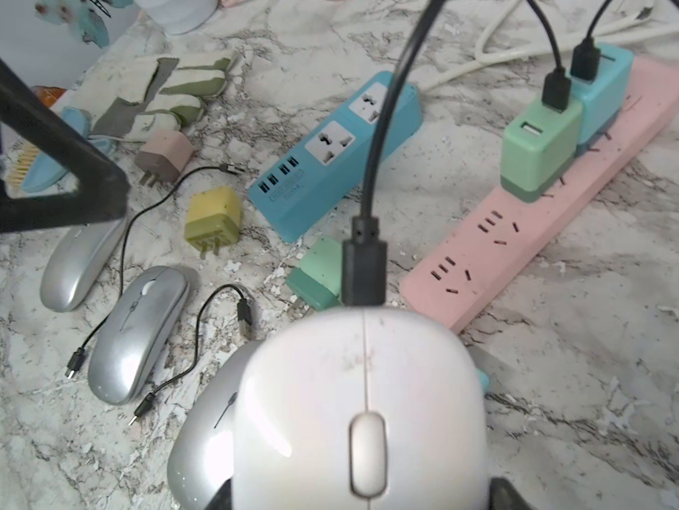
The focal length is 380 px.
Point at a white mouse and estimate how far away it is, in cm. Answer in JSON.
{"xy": [359, 479], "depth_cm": 6.9}
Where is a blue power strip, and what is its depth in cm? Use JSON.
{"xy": [317, 172], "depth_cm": 30.5}
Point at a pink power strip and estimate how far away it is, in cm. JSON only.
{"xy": [508, 229], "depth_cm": 24.1}
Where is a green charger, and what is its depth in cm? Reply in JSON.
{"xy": [542, 134], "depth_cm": 20.9}
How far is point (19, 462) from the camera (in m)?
0.31
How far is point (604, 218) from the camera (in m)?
0.26
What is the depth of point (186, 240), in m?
0.36
